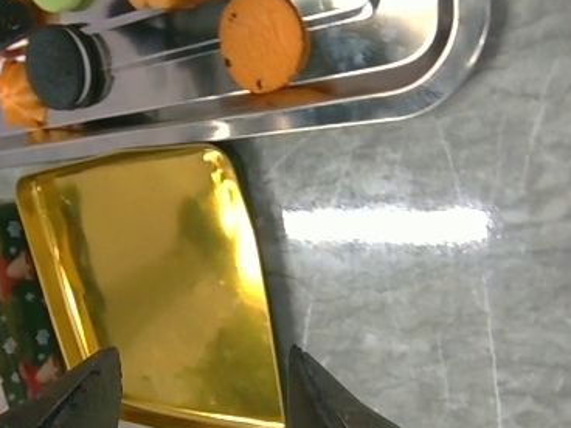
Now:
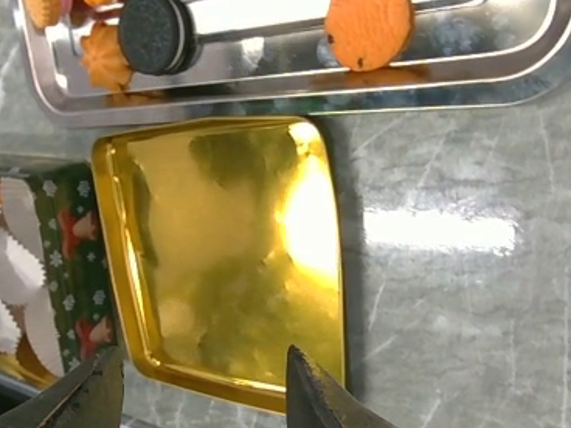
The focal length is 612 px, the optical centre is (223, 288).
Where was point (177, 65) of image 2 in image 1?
[88, 99]
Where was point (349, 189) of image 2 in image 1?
[267, 213]
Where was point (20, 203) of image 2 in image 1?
out of view
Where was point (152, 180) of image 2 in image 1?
[81, 215]
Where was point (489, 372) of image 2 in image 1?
[423, 388]
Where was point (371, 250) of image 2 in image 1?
[295, 272]
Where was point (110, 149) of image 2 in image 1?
[36, 187]
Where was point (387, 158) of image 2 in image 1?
[298, 179]
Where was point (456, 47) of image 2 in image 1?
[350, 62]
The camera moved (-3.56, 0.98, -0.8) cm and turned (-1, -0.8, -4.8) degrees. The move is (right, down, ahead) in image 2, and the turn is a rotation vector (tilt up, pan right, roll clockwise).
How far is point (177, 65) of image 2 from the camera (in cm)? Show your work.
In image 1: (88, 99)
Lens distortion: small
Corrected for the turn = (88, 99) rotated by (1, 0.8, 4.8) degrees = (113, 77)
Parallax in x = 113 − 177 = -64 px
Pixels from centre = 113 − 223 = -110 px
Depth = (focal length × move right − pixels from centre × move ahead) ÷ parallax = (612 × (-3.56) − (-110) × (-0.8)) ÷ (-64) = (-2178.72 − 88) ÷ (-64) = -2266.72 ÷ (-64) = 35.4 cm
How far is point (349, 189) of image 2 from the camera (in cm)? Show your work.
In image 1: (267, 213)
Lens distortion: small
Corrected for the turn = (267, 213) rotated by (1, 0.8, 4.8) degrees = (282, 206)
Parallax in x = 282 − 349 = -67 px
Pixels from centre = 282 − 223 = 59 px
Depth = (focal length × move right − pixels from centre × move ahead) ÷ parallax = (612 × (-3.56) − 59 × (-0.8)) ÷ (-67) = (-2178.72 − (-47.2)) ÷ (-67) = -2131.52 ÷ (-67) = 31.8 cm
